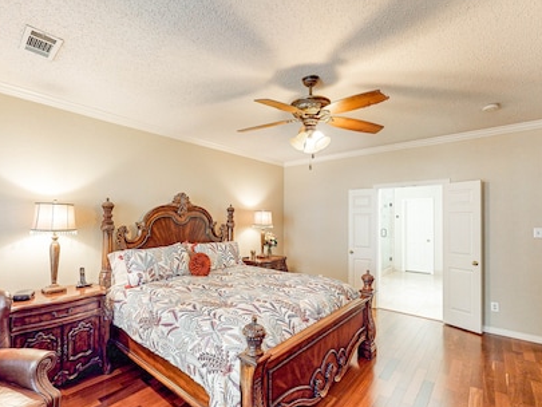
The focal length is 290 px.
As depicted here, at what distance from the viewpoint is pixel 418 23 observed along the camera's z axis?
6.31 feet

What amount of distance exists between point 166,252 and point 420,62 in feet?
9.94

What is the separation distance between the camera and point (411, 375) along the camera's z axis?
9.37 feet

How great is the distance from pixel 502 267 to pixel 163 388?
435cm

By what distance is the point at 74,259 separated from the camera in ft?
9.56

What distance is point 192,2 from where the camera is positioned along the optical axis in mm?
1635

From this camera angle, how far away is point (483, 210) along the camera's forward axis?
423cm

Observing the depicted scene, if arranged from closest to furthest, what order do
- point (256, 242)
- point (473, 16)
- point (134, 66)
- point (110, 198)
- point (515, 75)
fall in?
1. point (473, 16)
2. point (134, 66)
3. point (515, 75)
4. point (110, 198)
5. point (256, 242)

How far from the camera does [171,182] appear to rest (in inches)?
156

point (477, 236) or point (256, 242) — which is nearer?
point (477, 236)

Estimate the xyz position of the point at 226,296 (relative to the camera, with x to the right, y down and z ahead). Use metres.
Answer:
(-0.42, 0.84, 2.55)

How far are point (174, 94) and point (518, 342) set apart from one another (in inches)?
194

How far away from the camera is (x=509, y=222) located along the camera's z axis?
4073 mm

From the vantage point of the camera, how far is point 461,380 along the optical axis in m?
2.80

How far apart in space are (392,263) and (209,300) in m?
7.61

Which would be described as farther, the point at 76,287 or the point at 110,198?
the point at 110,198

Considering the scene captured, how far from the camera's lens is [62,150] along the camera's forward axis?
2871 millimetres

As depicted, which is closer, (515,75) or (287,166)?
(515,75)

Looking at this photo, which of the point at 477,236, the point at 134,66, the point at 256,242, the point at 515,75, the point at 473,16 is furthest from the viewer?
the point at 256,242

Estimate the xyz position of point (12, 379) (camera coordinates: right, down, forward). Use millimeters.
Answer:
(-1598, 1083, 1588)

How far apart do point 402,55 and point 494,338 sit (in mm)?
3740

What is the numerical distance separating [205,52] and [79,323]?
8.25 ft

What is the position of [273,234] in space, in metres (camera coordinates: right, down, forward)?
(-0.01, 0.65, 5.85)
